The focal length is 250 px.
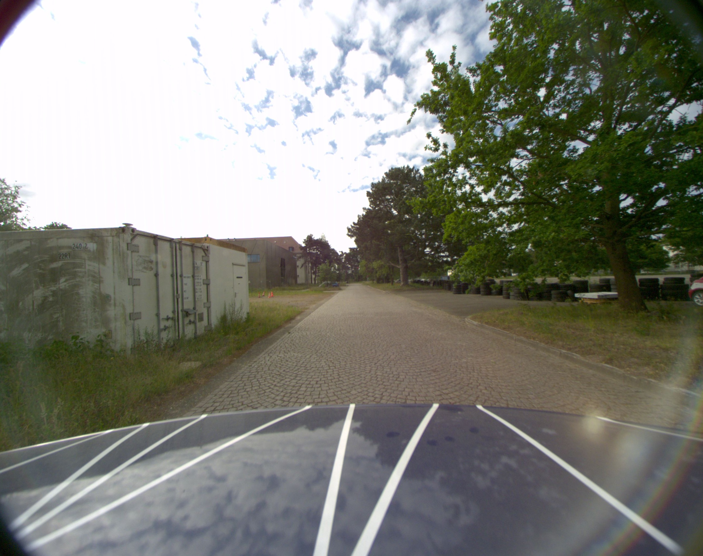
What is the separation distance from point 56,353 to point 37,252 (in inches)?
72.9

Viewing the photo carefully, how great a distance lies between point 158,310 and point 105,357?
3.84ft

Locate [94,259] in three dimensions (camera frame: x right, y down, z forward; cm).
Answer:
(-462, -38, 442)

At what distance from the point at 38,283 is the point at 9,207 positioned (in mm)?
10517

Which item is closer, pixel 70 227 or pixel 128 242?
pixel 128 242

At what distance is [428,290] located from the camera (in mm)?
28798

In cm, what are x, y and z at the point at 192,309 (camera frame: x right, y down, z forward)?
(-403, 71, 621)

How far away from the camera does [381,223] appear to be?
32.0 meters

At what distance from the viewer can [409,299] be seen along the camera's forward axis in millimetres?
18759

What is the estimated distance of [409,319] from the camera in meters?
10.3

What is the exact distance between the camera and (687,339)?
4857mm

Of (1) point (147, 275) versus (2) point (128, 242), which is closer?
(2) point (128, 242)

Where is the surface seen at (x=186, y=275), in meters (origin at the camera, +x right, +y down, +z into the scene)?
(-4.09, -0.13, 6.05)

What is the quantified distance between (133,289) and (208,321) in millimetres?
2424

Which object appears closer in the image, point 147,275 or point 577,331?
point 147,275

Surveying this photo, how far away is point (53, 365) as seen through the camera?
3.93 m

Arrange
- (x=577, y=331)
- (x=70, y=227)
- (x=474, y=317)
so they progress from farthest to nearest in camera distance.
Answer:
(x=70, y=227), (x=474, y=317), (x=577, y=331)

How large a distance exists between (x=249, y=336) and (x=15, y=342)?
401 cm

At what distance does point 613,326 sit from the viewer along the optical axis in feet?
20.5

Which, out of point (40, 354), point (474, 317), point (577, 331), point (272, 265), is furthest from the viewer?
point (272, 265)

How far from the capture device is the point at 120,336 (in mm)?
4402

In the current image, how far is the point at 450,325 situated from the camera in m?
8.93

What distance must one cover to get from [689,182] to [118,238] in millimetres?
11179
